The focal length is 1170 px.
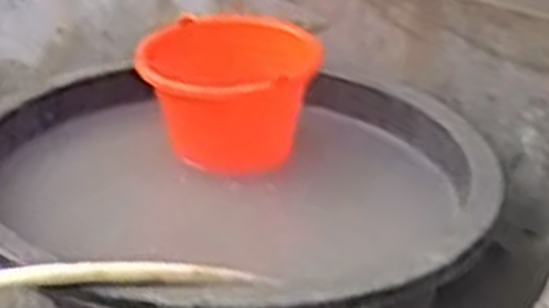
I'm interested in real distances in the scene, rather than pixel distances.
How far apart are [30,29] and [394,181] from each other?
0.784m

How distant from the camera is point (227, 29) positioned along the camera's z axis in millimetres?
1548

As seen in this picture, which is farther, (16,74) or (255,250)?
(16,74)

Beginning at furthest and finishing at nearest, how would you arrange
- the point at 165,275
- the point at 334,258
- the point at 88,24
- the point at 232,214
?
1. the point at 88,24
2. the point at 232,214
3. the point at 334,258
4. the point at 165,275

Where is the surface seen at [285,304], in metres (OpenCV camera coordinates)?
(0.011, 0.153, 1.189)

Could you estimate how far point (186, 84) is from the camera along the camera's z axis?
1.541 m

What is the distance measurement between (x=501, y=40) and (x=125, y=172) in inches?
20.90

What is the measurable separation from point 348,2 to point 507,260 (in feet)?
1.390

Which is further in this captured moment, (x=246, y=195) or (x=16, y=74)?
(x=16, y=74)

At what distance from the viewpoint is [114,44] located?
75.64 inches

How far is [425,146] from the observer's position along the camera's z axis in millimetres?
1579

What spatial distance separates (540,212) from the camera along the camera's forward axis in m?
1.624

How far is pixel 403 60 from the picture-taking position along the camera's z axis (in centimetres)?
161.9

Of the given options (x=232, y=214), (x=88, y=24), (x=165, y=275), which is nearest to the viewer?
(x=165, y=275)

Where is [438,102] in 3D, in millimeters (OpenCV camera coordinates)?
(224, -70, 1597)

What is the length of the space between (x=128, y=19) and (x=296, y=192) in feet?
1.701

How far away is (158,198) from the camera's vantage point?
4.999ft

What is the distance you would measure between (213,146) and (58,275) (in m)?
0.397

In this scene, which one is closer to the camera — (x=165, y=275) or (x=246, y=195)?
(x=165, y=275)

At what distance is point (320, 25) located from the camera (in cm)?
167.7

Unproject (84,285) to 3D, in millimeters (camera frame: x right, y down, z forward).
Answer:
(-196, 136, 1216)

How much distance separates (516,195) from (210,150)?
1.433 feet

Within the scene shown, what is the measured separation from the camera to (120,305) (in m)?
1.213
